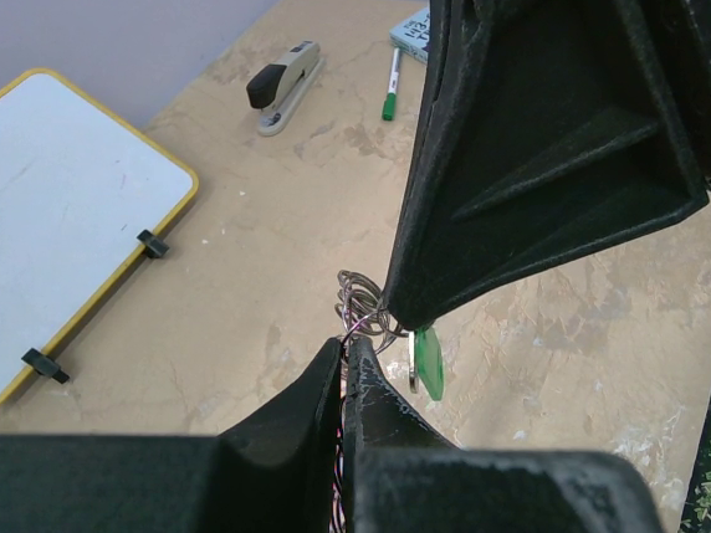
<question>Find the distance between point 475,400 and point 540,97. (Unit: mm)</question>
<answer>About 304 mm apart.</answer>
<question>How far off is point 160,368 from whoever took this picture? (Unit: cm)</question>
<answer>Estimated at 44.7 cm.</answer>
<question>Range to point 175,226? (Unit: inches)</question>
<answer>It's roughly 21.5 in from the lens.</answer>
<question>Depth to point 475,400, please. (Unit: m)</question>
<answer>I'd say 0.368 m.</answer>
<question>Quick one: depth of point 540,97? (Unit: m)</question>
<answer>Around 0.103 m.</answer>
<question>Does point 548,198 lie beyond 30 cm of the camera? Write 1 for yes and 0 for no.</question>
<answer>0</answer>
